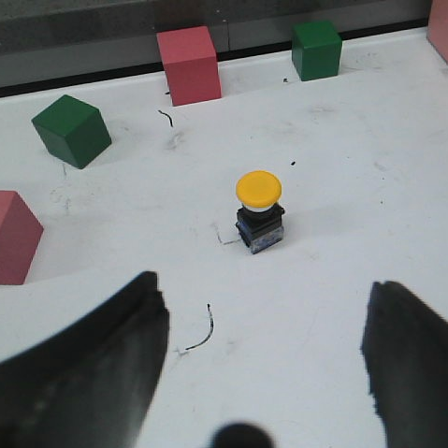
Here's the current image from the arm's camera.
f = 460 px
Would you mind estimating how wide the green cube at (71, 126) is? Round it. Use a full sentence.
The estimated width of the green cube at (71, 126) is 7cm.

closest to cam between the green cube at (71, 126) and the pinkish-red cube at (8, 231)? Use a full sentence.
In the depth comparison of the green cube at (71, 126) and the pinkish-red cube at (8, 231), the closer one is the pinkish-red cube.

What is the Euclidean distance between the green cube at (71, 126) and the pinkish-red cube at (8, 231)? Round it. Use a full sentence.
Going straight from the green cube at (71, 126) to the pinkish-red cube at (8, 231) covers 12cm.

